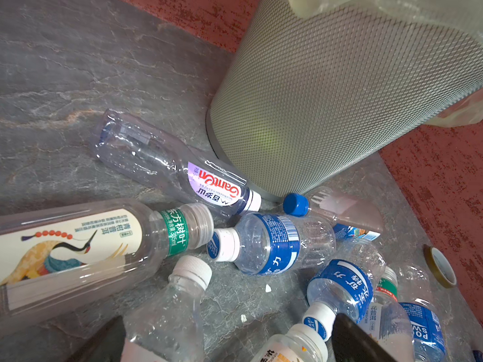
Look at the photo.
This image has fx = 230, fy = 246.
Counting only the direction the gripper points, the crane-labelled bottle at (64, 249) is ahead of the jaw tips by forty-eight millimetres.
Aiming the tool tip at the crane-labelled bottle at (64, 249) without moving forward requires ninety-six millimetres left and two millimetres up.
